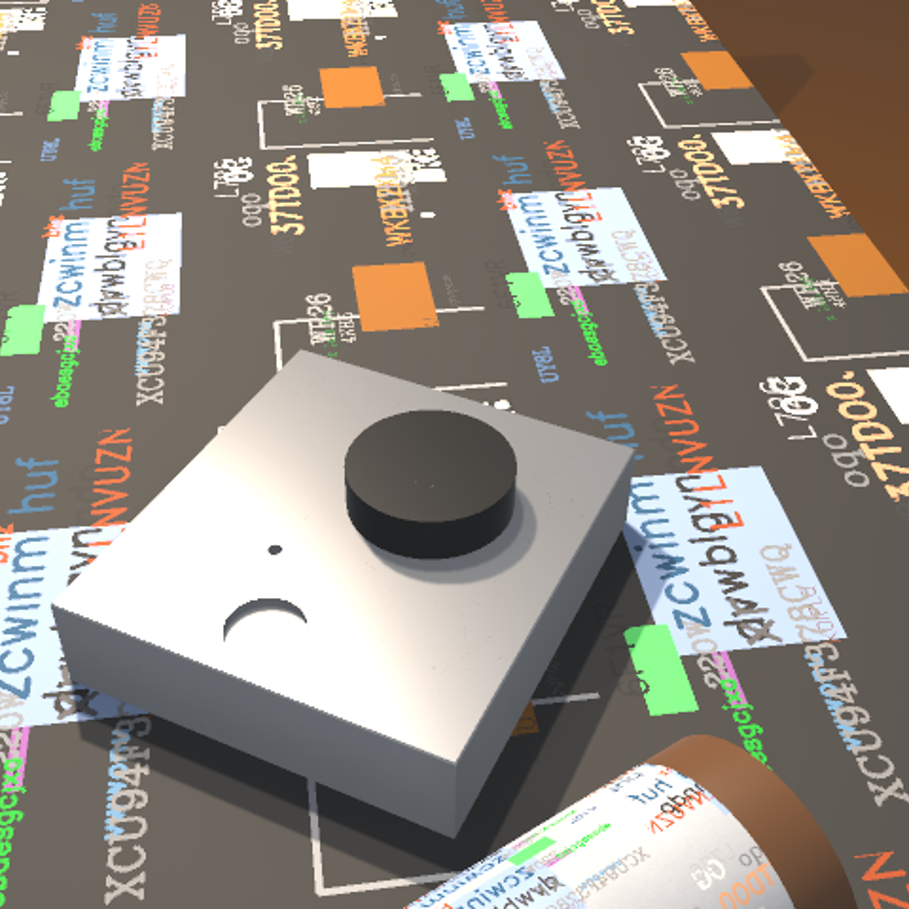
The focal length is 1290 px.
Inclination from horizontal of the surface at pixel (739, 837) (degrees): 12
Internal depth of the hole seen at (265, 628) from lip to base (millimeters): 3
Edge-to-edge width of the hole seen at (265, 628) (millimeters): 23
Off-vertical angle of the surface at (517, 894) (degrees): 72
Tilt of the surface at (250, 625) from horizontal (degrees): 0
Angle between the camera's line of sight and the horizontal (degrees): 40
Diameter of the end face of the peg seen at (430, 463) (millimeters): 51
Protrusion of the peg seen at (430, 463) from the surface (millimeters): 15
